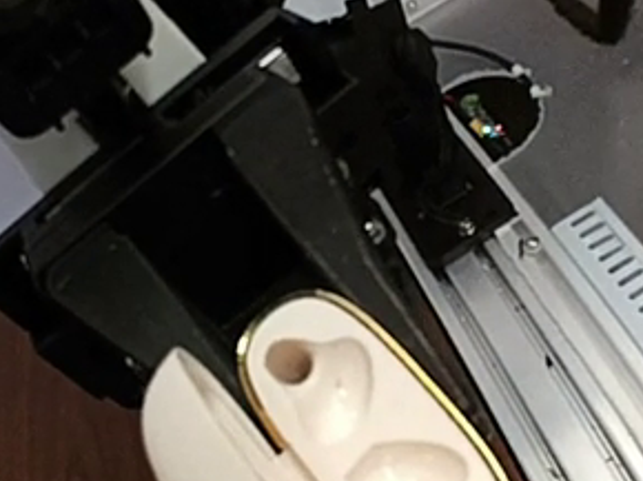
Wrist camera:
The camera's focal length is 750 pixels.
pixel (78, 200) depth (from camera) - 16 cm
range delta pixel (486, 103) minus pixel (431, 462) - 45 cm
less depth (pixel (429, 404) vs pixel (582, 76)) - pixel (429, 404)
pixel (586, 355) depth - 40 cm
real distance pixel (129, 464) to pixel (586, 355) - 31 cm
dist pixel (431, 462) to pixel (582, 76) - 48 cm
